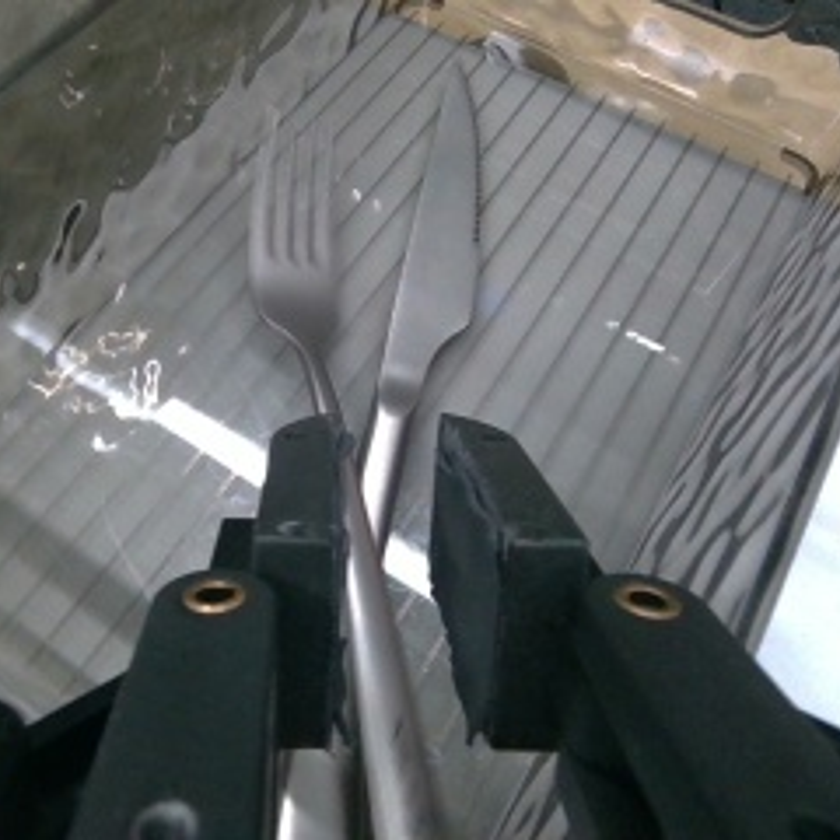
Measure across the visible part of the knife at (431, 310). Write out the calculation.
True size: about 1.9 cm
Endpoints: (397, 303), (466, 318)
Apparent size = sqrt((466 - 397)^2 + (318 - 303)^2) = 71 px
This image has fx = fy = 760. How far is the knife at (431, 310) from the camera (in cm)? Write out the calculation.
Distance = focal length * true size / apparent size = 760 * 1.9 / 71 = 20.3 cm
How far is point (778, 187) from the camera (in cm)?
22.3
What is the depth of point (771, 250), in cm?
21.2
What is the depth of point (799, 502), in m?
0.106
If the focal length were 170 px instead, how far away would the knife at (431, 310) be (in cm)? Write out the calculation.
Distance = focal length * true size / apparent size = 170 * 1.9 / 71 = 4.5 cm
